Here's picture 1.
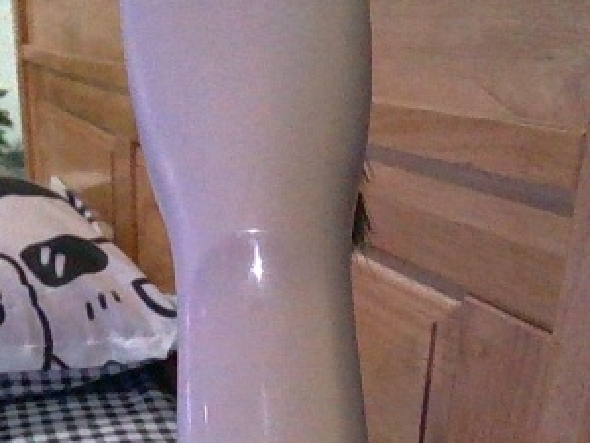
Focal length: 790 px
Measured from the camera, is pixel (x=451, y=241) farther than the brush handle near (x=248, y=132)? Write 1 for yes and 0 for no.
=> 1
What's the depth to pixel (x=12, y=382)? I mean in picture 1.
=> 80cm
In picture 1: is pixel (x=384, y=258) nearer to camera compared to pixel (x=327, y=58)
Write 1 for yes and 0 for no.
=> 0
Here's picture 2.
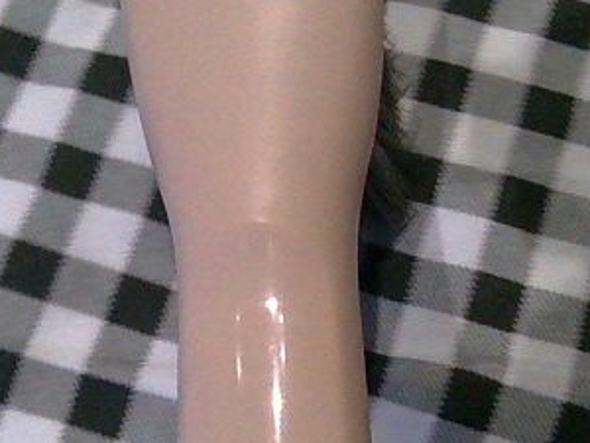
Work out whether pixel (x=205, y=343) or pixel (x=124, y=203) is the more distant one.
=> Pixel (x=124, y=203)
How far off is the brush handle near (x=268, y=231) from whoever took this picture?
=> 9cm
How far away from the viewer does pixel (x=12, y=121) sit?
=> 18cm
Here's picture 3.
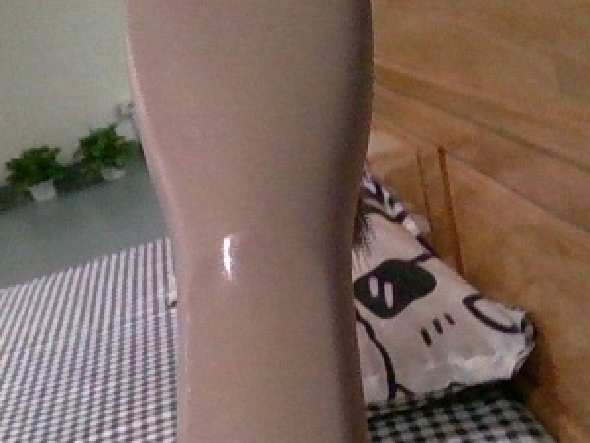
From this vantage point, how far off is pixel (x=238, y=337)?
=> 9cm
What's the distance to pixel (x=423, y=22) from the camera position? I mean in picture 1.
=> 45cm
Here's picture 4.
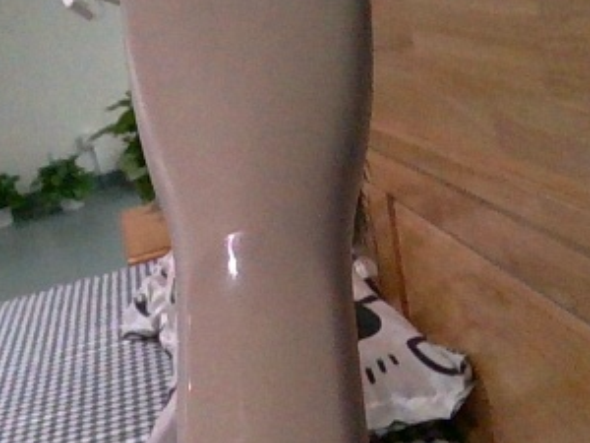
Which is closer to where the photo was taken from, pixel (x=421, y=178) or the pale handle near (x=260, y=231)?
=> The pale handle near (x=260, y=231)
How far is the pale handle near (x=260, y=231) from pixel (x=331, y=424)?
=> 3cm
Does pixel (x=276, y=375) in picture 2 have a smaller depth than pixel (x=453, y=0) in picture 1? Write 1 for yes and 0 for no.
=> 1
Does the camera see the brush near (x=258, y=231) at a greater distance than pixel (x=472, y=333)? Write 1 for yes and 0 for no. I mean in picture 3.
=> 0
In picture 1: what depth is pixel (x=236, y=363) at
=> 9cm
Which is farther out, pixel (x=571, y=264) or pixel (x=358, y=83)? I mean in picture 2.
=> Pixel (x=571, y=264)
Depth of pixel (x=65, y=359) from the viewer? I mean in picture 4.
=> 138cm
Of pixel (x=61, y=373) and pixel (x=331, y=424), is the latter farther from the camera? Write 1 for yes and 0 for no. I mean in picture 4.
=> 0
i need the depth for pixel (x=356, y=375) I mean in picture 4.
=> 10cm
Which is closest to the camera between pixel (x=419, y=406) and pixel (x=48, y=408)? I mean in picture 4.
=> Pixel (x=419, y=406)
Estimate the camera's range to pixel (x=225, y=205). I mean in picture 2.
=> 10cm
